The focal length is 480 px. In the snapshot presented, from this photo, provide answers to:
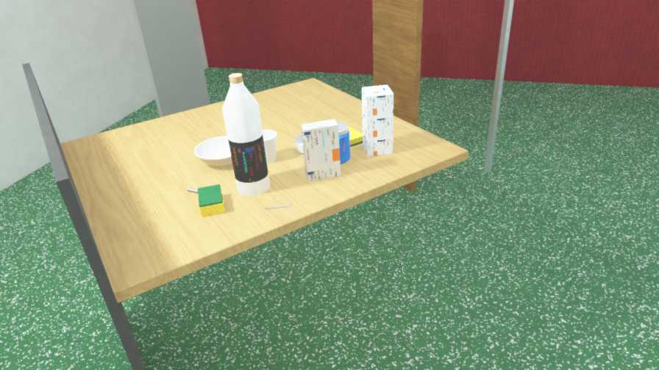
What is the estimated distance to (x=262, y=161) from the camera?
4.045 ft

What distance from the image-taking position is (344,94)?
1865 mm

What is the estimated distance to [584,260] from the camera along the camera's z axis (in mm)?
2215

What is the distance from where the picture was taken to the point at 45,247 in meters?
2.553

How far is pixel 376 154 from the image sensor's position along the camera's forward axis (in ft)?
4.625

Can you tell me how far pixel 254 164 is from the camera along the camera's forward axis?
121.5 cm

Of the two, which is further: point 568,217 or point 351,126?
point 568,217

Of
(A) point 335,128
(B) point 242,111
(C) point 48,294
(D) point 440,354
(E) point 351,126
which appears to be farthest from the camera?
(C) point 48,294

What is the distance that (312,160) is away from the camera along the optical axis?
1276mm

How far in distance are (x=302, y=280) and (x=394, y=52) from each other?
1272 mm

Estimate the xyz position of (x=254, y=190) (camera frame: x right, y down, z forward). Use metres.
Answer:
(-0.196, 0.014, 1.251)

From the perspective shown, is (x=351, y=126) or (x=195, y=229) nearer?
(x=195, y=229)

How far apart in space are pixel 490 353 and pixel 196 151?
1.298 metres

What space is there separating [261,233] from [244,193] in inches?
7.16

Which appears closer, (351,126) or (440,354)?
(351,126)

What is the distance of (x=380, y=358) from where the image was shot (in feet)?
5.956

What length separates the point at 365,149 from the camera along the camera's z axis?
1.440 m

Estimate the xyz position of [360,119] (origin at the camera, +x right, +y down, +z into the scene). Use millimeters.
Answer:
(105, -226, 1648)

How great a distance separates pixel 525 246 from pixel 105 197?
1.886 m

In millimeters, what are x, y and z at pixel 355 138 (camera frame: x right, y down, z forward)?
(80, -143, 1465)

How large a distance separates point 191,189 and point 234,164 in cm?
15.6

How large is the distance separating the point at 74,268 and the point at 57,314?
0.319 meters

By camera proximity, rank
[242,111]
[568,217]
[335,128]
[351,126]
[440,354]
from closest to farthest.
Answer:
[242,111]
[335,128]
[351,126]
[440,354]
[568,217]
